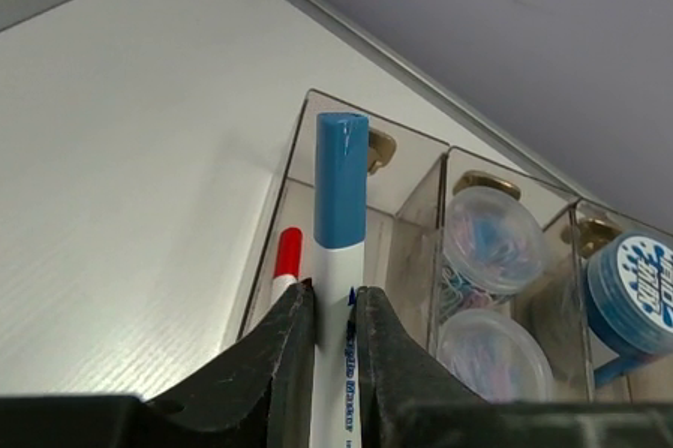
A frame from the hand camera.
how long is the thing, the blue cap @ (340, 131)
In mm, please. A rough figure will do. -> approx. 30 millimetres
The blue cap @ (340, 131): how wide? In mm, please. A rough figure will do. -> approx. 12 millimetres
